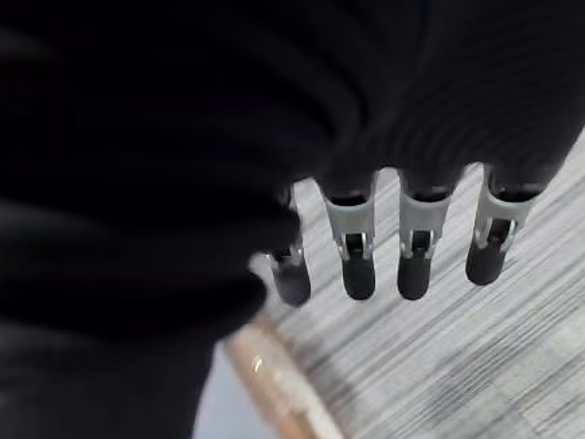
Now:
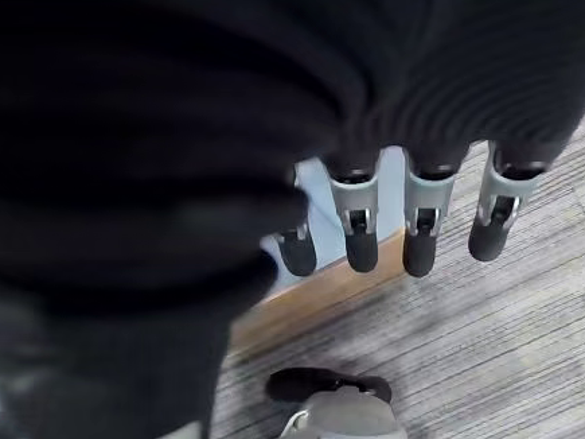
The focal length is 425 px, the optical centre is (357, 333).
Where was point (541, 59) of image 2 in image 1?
on the gripper
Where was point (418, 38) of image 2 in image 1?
on the gripper
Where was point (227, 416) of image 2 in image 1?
out of view
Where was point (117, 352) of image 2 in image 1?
on the gripper
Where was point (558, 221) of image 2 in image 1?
[481, 416]
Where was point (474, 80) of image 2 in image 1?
on the gripper
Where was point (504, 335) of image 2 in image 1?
out of view
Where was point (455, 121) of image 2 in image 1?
on the gripper
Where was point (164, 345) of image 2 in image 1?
on the gripper
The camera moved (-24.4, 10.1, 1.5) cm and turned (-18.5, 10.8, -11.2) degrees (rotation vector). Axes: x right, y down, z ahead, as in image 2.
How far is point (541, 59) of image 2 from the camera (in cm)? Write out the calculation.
In image 1: it moves with the camera, so can't triangulate
Estimated depth ≈ 7.2 cm
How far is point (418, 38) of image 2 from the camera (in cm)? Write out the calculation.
In image 1: it moves with the camera, so can't triangulate
Estimated depth ≈ 6.3 cm
